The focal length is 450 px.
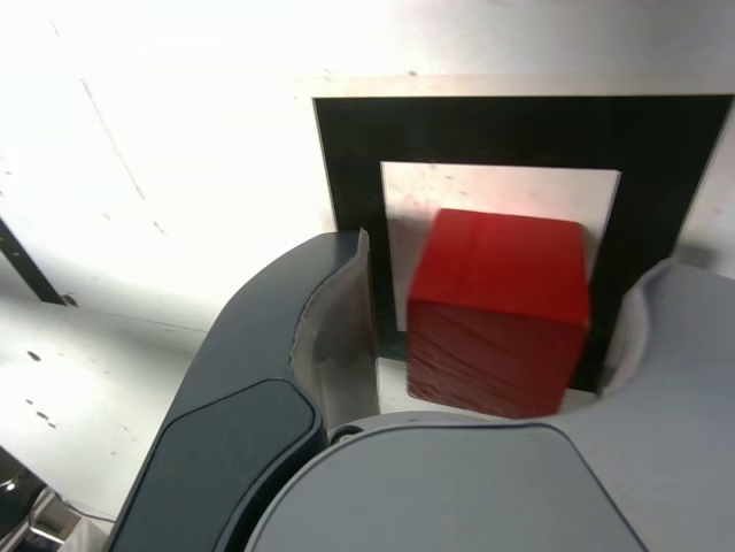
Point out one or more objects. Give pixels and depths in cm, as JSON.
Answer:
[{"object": "thin black strip", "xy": [23, 270], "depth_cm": 23.3}, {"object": "red cube", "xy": [496, 305], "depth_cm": 10.1}]

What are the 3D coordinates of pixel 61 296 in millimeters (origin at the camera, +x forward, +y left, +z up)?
(238, 162, -10)

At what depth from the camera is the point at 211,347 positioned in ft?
0.276

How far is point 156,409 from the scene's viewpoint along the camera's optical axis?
0.983 ft

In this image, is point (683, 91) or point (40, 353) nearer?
point (683, 91)

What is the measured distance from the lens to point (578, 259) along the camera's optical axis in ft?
0.363

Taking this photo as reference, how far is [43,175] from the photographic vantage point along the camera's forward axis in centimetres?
17.8

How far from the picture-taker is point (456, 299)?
0.339 ft

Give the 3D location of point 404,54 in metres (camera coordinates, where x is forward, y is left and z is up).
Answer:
(0.108, -0.010, 0.054)

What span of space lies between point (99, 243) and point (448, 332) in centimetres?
16.6

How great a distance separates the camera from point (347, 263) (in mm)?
102

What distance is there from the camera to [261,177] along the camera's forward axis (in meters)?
0.146

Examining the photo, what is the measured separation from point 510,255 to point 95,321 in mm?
228

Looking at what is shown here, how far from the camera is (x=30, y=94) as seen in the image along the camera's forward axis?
0.153 metres

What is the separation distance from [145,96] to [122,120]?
1.6 centimetres

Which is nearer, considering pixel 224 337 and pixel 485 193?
pixel 224 337

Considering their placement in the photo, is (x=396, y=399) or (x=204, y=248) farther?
(x=396, y=399)

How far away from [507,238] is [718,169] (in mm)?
50
